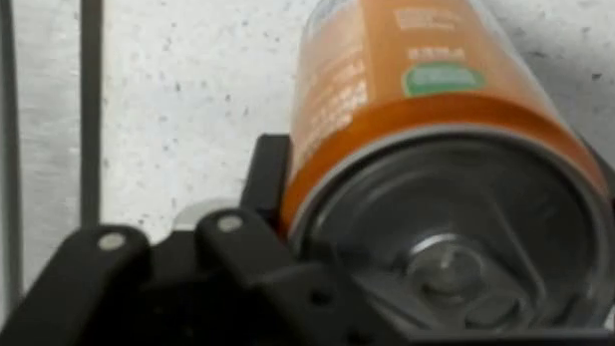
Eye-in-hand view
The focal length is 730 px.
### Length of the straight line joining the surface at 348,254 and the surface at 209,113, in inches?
Close to 4.9 in.

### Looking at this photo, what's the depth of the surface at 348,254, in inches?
5.1 in, roughly.

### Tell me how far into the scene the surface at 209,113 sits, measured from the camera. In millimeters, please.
243 mm or so.

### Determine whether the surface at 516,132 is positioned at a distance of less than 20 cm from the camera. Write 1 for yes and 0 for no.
1

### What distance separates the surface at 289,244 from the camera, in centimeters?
I'd say 12.7 cm.

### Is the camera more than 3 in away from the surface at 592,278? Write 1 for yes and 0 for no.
1

